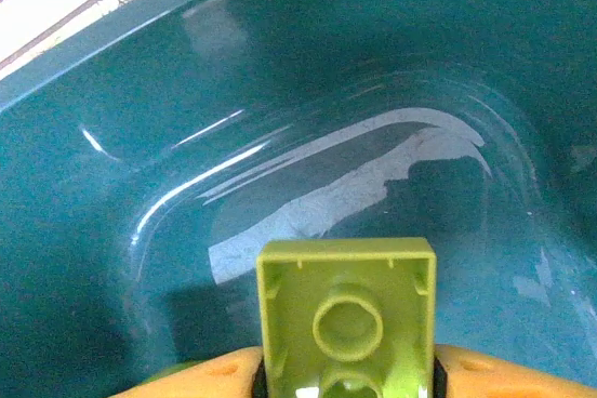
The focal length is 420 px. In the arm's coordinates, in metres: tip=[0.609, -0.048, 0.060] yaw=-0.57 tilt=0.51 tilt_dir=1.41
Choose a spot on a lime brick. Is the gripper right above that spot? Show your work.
Lime brick: at (346, 318)
Where the gripper would land: (349, 364)
Offset right in the picture ≈ 0.001 m
Offset up in the picture ≈ 0.013 m
Picture right, in the arm's axes = (cos(yaw), sin(yaw)) = (cos(-0.57), sin(-0.57)) = (0.842, -0.540)
Picture up, in the arm's axes = (-sin(yaw), cos(yaw)) = (0.540, 0.842)
Move = offset right · picture right + offset up · picture up = 0.001 · (0.842, -0.540) + 0.013 · (0.540, 0.842) = (0.008, 0.010) m
Target = tip + move = (0.609, -0.048) + (0.008, 0.010) = (0.617, -0.038) m
Length of the move = √(0.008² + 0.010²) = 0.013 m
Lined up (within 0.02 m)? 0.013 < 0.02, so yes
